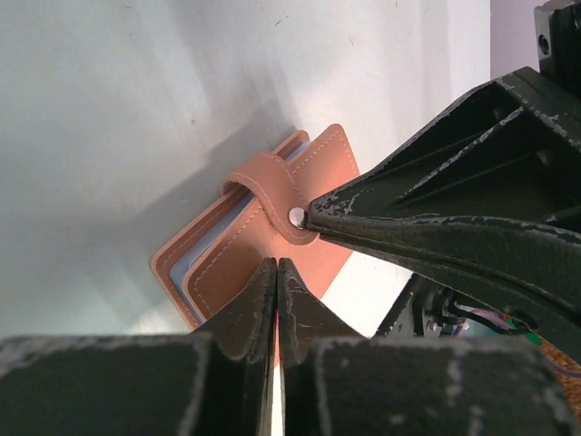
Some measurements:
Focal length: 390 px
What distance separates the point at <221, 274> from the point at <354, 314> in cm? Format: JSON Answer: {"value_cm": 16.0}
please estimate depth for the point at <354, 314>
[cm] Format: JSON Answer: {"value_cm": 27.4}
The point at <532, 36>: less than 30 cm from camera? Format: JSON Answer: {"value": false}
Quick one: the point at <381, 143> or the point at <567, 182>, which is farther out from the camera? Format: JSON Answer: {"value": "point at <381, 143>"}
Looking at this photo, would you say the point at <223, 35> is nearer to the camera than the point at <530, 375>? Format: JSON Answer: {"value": false}
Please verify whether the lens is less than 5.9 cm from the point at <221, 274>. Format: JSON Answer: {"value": false}
